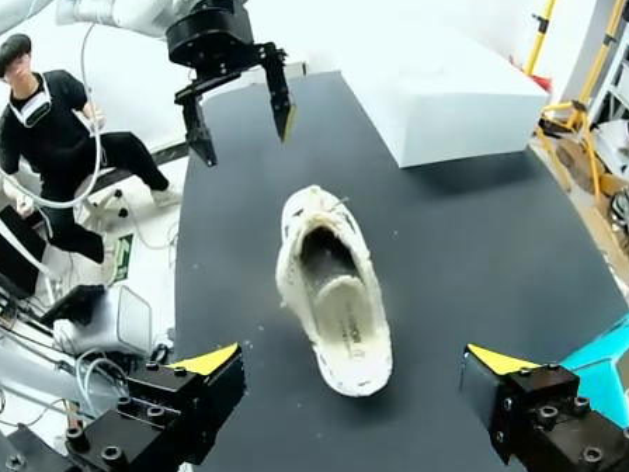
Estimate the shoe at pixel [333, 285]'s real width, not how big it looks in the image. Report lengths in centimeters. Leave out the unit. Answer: 8.6
